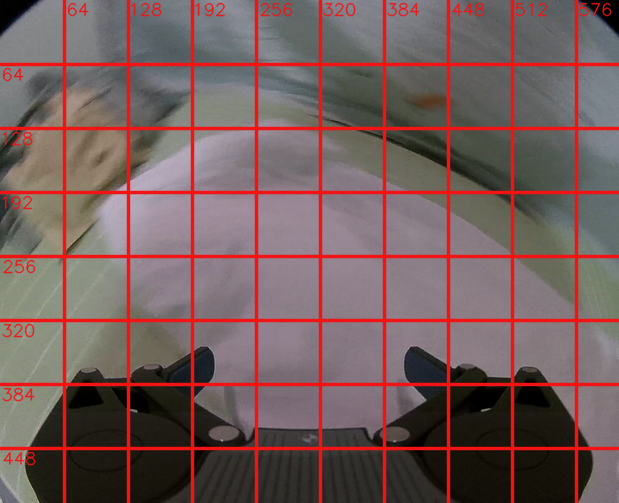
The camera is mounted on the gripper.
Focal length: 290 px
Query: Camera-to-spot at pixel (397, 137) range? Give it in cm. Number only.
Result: 47
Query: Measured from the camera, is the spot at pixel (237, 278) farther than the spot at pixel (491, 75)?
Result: No.
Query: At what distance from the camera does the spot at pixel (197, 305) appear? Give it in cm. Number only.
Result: 23
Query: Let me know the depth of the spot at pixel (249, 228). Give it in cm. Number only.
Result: 28
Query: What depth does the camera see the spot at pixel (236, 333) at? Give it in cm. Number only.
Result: 21
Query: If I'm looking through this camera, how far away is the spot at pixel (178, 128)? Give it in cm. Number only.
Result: 39
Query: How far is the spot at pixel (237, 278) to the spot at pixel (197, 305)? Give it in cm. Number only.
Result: 4
